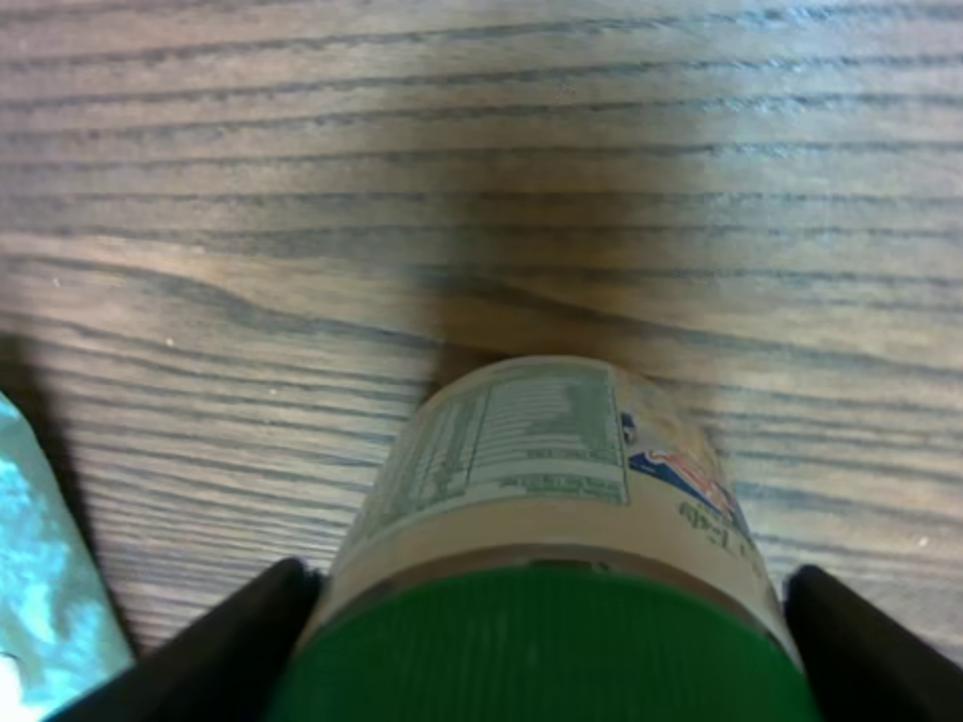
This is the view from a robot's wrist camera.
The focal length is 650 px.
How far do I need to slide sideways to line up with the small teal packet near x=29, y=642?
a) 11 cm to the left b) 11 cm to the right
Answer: a
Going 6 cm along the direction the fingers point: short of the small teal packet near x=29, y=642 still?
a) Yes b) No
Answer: b
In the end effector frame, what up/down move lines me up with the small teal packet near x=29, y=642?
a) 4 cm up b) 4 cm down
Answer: b
